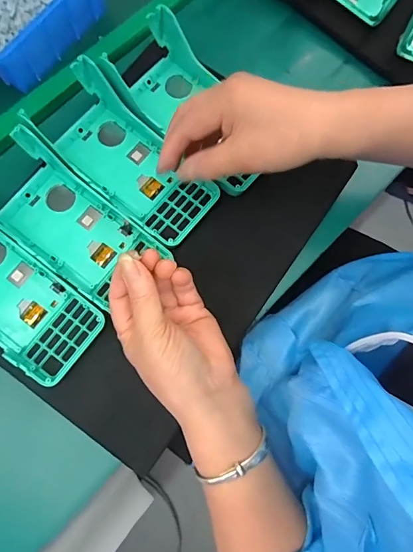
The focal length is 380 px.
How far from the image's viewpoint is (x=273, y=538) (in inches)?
9.86

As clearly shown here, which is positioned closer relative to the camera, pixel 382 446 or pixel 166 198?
pixel 382 446

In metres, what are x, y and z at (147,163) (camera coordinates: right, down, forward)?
(-0.057, -0.106, 0.358)

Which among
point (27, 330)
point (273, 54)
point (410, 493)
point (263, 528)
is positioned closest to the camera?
point (410, 493)

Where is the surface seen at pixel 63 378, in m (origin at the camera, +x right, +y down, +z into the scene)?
(-0.119, 0.085, 0.312)

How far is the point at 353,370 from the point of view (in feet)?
0.625

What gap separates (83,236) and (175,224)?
83 mm

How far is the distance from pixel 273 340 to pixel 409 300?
14.8 cm

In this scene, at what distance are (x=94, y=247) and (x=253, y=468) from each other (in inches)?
8.73

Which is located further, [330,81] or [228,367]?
[330,81]

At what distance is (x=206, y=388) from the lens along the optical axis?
9.99 inches

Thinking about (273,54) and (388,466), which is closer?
(388,466)

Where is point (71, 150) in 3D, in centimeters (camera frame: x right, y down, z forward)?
(-12.8, -11.9, 35.6)

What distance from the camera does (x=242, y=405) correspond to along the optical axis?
0.270 meters

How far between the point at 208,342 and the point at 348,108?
189 mm

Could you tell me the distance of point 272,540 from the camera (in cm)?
25.0

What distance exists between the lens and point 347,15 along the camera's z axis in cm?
39.1

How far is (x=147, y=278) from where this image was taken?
260 millimetres

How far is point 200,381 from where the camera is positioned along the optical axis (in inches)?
9.96

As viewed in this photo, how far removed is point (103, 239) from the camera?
34.1 centimetres

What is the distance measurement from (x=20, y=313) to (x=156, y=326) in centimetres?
14.4

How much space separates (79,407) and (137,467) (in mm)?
69

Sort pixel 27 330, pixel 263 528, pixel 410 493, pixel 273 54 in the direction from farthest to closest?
pixel 273 54, pixel 27 330, pixel 263 528, pixel 410 493
